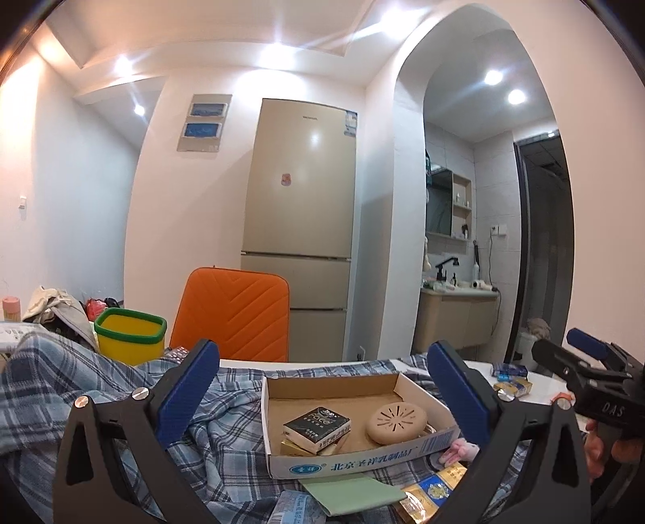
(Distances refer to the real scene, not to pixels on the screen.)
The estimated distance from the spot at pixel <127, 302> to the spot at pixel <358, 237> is 1.76 m.
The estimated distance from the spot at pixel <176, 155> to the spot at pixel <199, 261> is 0.78 m.
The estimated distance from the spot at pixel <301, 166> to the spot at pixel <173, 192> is 0.96 m.
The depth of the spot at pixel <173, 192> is 1.41 m.
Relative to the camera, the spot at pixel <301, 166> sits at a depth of 1.11 m.
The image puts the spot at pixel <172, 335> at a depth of 0.66 m.
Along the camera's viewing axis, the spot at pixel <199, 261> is 1.49 m out.
